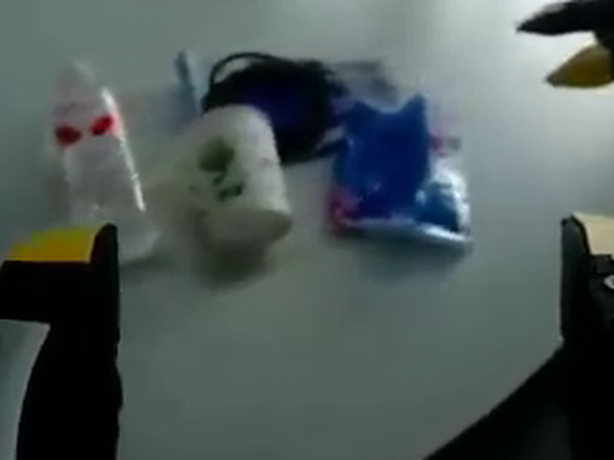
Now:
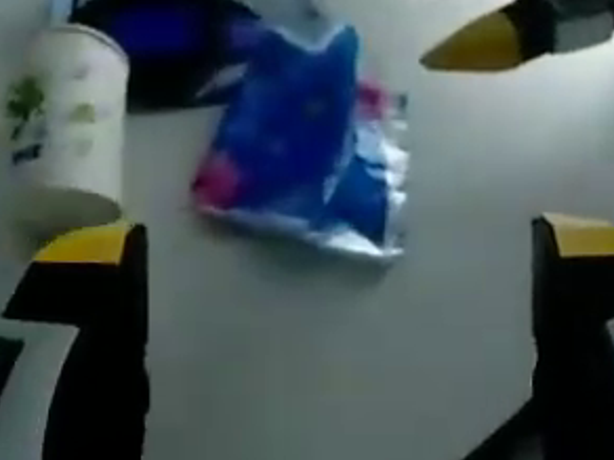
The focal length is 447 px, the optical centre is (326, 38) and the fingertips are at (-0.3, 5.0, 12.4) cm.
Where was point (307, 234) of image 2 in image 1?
[411, 230]
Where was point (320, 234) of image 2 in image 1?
[419, 229]
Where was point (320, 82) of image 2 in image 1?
[403, 134]
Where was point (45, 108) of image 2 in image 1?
[238, 161]
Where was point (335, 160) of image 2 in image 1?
[422, 182]
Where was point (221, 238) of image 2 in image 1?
[348, 242]
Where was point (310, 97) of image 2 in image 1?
[397, 144]
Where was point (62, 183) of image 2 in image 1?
[265, 208]
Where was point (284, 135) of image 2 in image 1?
[384, 170]
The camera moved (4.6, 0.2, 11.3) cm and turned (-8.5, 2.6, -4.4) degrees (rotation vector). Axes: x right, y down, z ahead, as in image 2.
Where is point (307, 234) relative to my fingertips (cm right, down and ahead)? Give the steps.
Match in image 1: (411, 230)
Lens distortion: too large to triangulate
Estimated depth ≈ 18.6 cm
Right of the camera ≈ -0.8 cm
Down from the camera ≈ 8.8 cm
From the fingertips = (right, down, depth) - fingertips = (-0.8, 8.8, 18.6) - (-0.3, 5.0, 12.4) = (-0.5, 3.8, 6.2) cm
Between the fingers? no
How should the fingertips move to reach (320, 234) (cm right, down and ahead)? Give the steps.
Match in image 1: (419, 229)
Lens distortion: too large to triangulate
Estimated depth ≈ 18.7 cm
Right of the camera ≈ -0.3 cm
Down from the camera ≈ 8.8 cm
From the fingertips = (right, down, depth) - fingertips = (-0.3, 8.8, 18.7) - (-0.3, 5.0, 12.4) = (0.0, 3.8, 6.3) cm
Between the fingers? no
